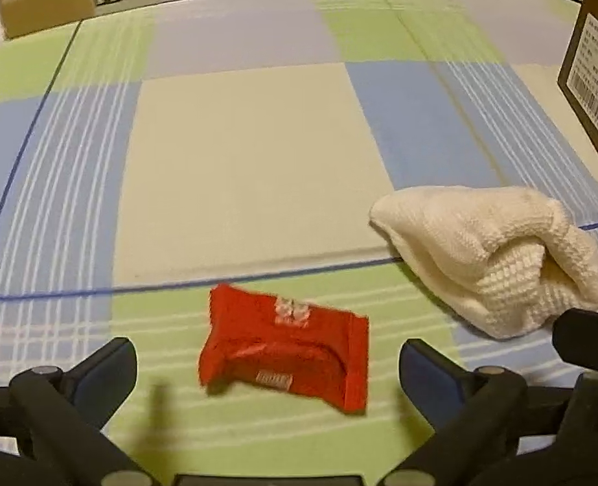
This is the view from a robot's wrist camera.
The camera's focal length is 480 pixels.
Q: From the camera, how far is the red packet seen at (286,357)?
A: Approx. 174 millimeters
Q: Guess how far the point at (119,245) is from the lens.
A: Approx. 226 millimeters
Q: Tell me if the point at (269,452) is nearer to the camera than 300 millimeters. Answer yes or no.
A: Yes
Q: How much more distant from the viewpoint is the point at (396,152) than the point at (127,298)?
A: Approx. 71 millimeters
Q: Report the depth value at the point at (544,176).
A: Approx. 275 millimeters
